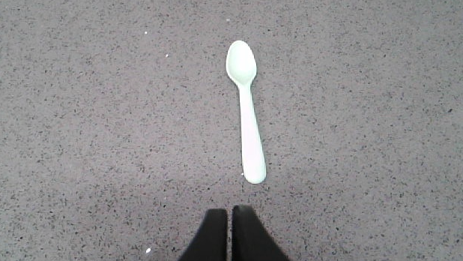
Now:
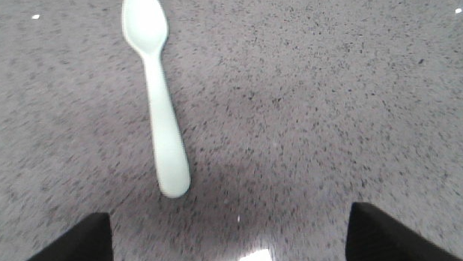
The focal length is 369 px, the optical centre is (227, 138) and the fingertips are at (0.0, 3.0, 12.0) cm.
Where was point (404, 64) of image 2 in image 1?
[436, 111]
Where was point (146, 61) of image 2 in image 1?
[240, 90]
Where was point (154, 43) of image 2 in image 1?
[247, 78]
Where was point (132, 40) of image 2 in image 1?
[231, 76]
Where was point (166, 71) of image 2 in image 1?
[253, 99]
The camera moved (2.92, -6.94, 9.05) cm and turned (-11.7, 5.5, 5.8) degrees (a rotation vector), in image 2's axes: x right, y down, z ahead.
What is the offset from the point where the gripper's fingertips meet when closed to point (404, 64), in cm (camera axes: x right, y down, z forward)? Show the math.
Same point in image 1: (436, 111)
Lens distortion: small
With the camera's turn undone = (436, 111) rotated by (11.7, -5.5, -5.8) degrees = (391, 17)
Parallax in y = 17 - 64 = -47 px
Pixels from centre = 17 - 138 = -121 px
Depth = (focal length * move down - pixels from centre * move ahead) / parallax = (369 * (-6.94) - (-121) * 9.05) / (-47) = (-2560.86 - (-1095.05)) / (-47) = -1465.81 / (-47) = 31.2 cm
Right of the camera ≈ 14.8 cm
Down from the camera ≈ -6.1 cm
From the fingertips = (right, down, depth) - fingertips = (14.8, -6.1, 31.2) - (0.0, 3.0, 12.0) = (14.8, -9.1, 19.2) cm
Between the fingers? no
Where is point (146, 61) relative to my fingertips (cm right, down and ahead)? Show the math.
Same point in image 1: (240, 90)
Lens distortion: small
With the camera's turn undone = (240, 90) rotated by (11.7, -5.5, -5.8) degrees = (195, 11)
Parallax in y = 11 - 61 = -50 px
Pixels from centre = 11 - 138 = -127 px
Depth = (focal length * move down - pixels from centre * move ahead) / parallax = (369 * (-6.94) - (-127) * 9.05) / (-50) = (-2560.86 - (-1149.35)) / (-50) = -1411.51 / (-50) = 28.2 cm
Right of the camera = (x - centre x) * depth / focal length = (146 - 227) * 28.2 / 369 = -6.2 cm
Down from the camera = (y - centre y) * depth / focal length = (61 - 138) * 28.2 / 369 = -5.9 cm
From the fingertips = (right, down, depth) - fingertips = (-6.2, -5.9, 28.2) - (0.0, 3.0, 12.0) = (-6.2, -8.9, 16.2) cm
Between the fingers? no
